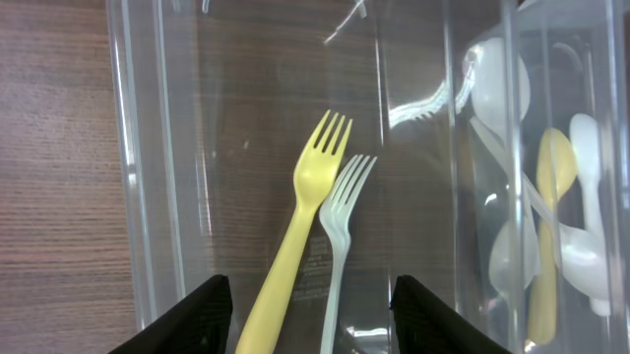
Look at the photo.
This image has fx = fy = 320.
Question: If the robot must leave behind whichever item appears nearer the top of the photo, which of the yellow spoon seen at (554, 142) or the white fork seen at (340, 202) does it take?
Answer: The white fork.

Question: If a crop box centered on the yellow spoon seen at (554, 142) were slid until it was centered on the white fork seen at (340, 202), would it slide right or left?
Answer: Left.

Question: If the arm picks up objects in order from the right of the image to the left, which does it grab first, the yellow spoon seen at (554, 142) or the white fork seen at (340, 202)?
Answer: The yellow spoon.

